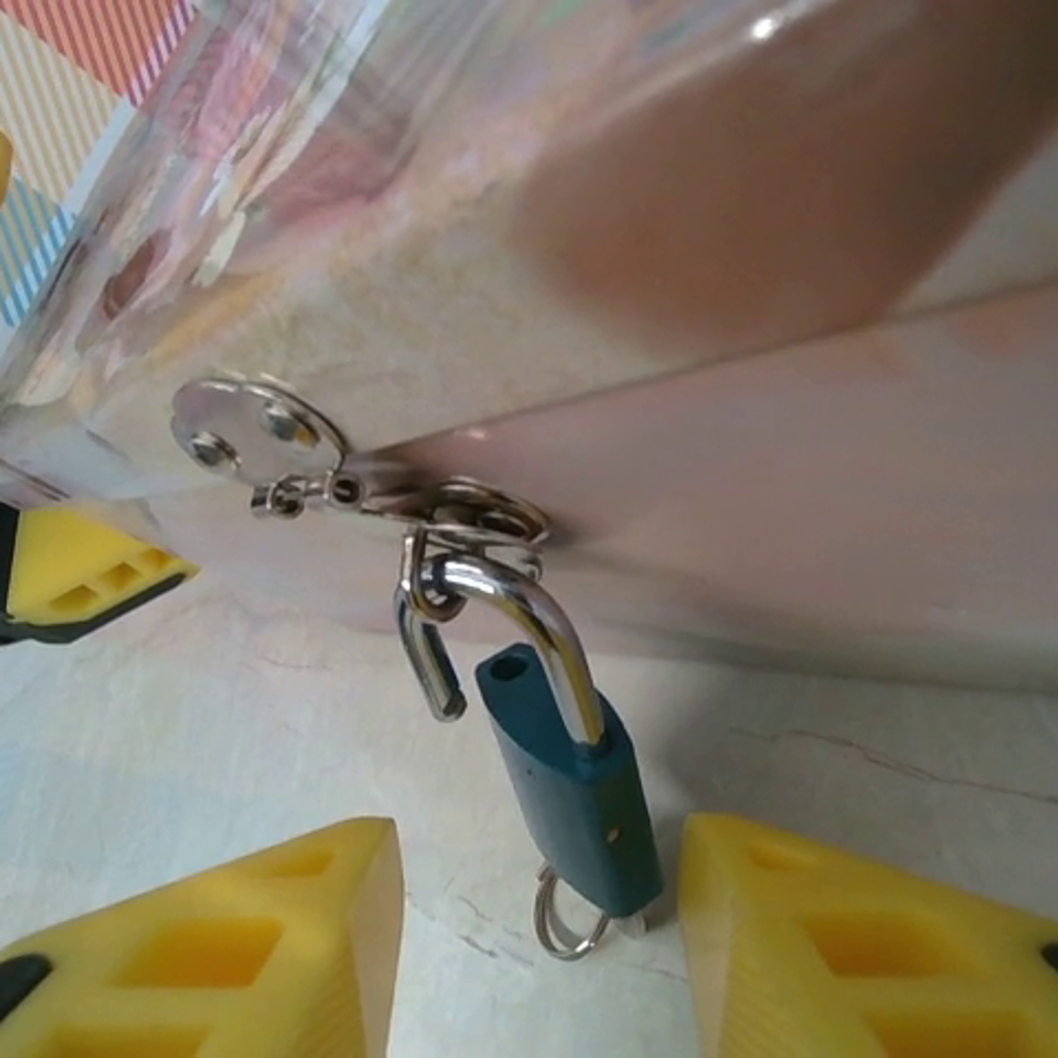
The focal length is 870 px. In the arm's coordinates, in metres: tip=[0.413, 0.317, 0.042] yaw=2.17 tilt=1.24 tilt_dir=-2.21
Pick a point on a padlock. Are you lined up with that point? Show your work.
Padlock: pixel (569, 772)
Spot straight below the gripper: (576, 870)
Offset right in the image: about 0.009 m
Offset up in the image: about 0.005 m
Image right, in the arm's axes = (cos(yaw), sin(yaw)) = (cos(2.17), sin(2.17)) = (-0.564, 0.826)
Image up, in the arm's axes = (-sin(yaw), cos(yaw)) = (-0.826, -0.564)
Move = offset right * image right + offset up * image up = 0.009 * (-0.564, 0.826) + 0.005 * (-0.826, -0.564) = (-0.009, 0.005) m
Target = tip + move = (0.413, 0.317) + (-0.009, 0.005) = (0.404, 0.322) m
Length of the move = sqrt((-0.009)^2 + 0.005^2) = 0.010 m
Lined up (within 0.02 m)? 0.010 < 0.02, so yes
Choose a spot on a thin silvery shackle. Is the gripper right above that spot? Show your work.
Thin silvery shackle: pixel (541, 618)
Spot straight below the gripper: (576, 870)
Offset right in the image: about 0.018 m, ignoring height (the point only appears left of the landing spot because of the viewpoint)
Offset up in the image: about 0.014 m
Image right, in the arm's axes = (cos(yaw), sin(yaw)) = (cos(2.17), sin(2.17)) = (-0.564, 0.826)
Image up, in the arm's axes = (-sin(yaw), cos(yaw)) = (-0.826, -0.564)
Move = offset right * image right + offset up * image up = 0.018 * (-0.564, 0.826) + 0.014 * (-0.826, -0.564) = (-0.022, 0.007) m
Target = tip + move = (0.413, 0.317) + (-0.022, 0.007) = (0.391, 0.324) m
Length of the move = sqrt((-0.022)^2 + 0.007^2) = 0.023 m
Lined up (within 0.02 m)? 0.023 >= 0.02, so no
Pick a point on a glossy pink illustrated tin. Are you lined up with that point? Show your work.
Glossy pink illustrated tin: pixel (823, 441)
Spot straight below the gripper: (576, 870)
Offset right in the image: about 0.050 m
Offset up in the image: about 0.011 m
Image right, in the arm's axes = (cos(yaw), sin(yaw)) = (cos(2.17), sin(2.17)) = (-0.564, 0.826)
Image up, in the arm's axes = (-sin(yaw), cos(yaw)) = (-0.826, -0.564)
Move = offset right * image right + offset up * image up = 0.050 * (-0.564, 0.826) + 0.011 * (-0.826, -0.564) = (-0.037, 0.035) m
Target = tip + move = (0.413, 0.317) + (-0.037, 0.035) = (0.376, 0.352) m
Length of the move = sqrt((-0.037)^2 + 0.035^2) = 0.051 m
Lined up (within 0.02 m)? 0.051 >= 0.02, so no
